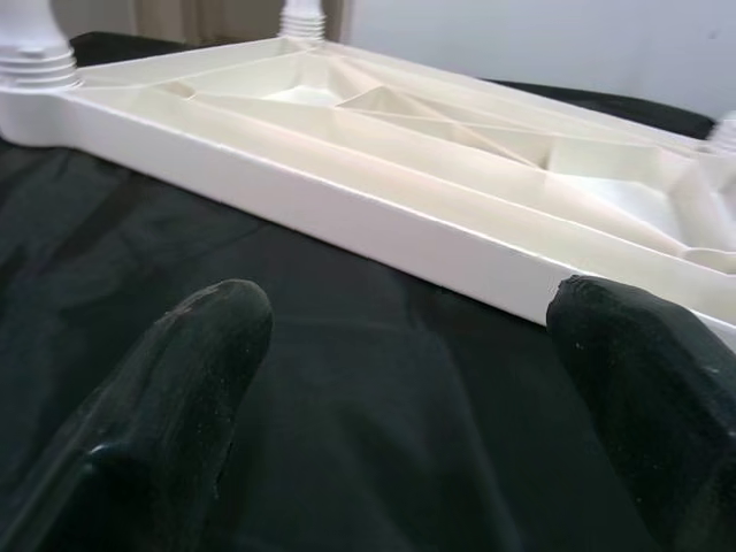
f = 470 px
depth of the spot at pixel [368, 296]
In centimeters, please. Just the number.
20.9
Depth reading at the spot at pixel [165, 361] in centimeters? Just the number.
6.5
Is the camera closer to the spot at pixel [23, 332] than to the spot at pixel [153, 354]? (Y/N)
N
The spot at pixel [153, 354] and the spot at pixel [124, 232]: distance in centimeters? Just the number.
17.6
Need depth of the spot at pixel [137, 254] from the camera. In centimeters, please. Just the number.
20.4
